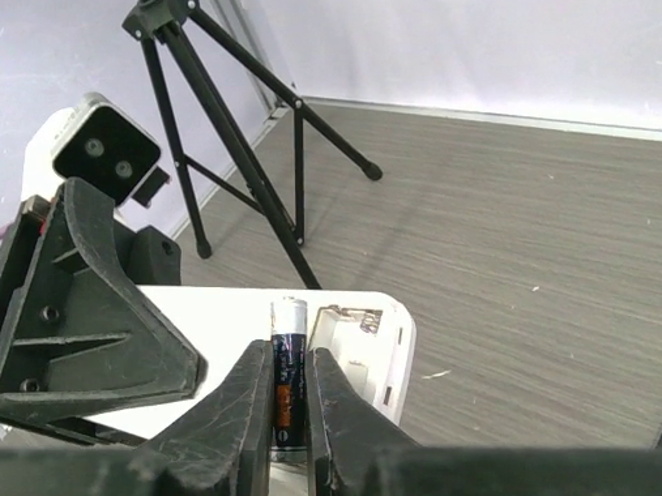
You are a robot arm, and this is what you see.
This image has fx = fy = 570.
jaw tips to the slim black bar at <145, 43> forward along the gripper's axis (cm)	39.2
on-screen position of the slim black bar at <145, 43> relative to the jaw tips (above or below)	above
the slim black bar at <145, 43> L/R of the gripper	left
